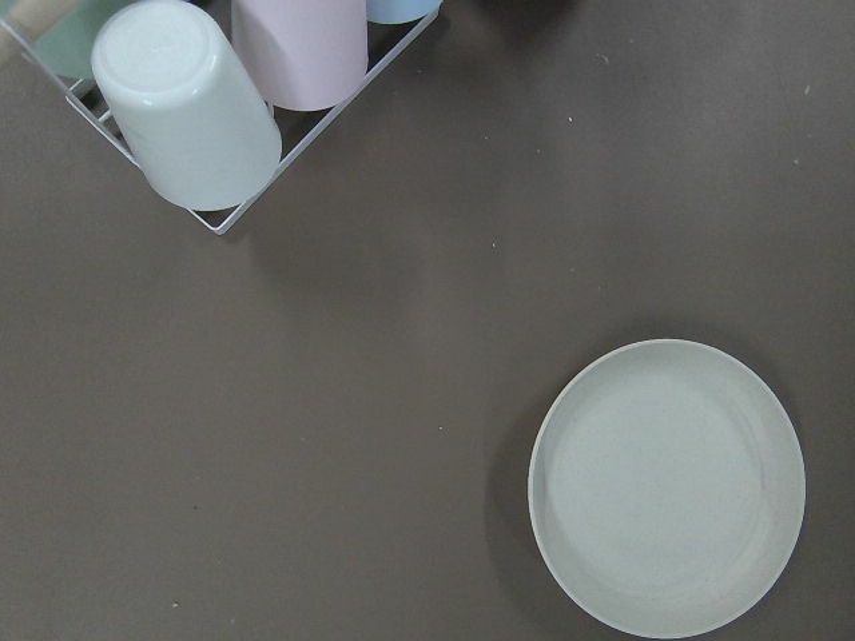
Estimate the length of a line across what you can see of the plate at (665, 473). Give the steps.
True size ≈ 20.1 cm
Edge pixels: (541, 426), (791, 551)
Size in pixels = √((791 − 541)² + (551 − 426)²) = 280 px
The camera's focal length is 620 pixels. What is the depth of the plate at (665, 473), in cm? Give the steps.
Distance = focal length × true size ÷ size in pixels = 620 × 20.1 ÷ 280 = 44.5 cm
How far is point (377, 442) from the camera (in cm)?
42.3
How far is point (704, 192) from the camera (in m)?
0.465
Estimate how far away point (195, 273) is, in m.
0.417
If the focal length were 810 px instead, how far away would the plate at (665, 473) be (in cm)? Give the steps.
Distance = focal length × true size ÷ size in pixels = 810 × 20.1 ÷ 280 = 58.1 cm
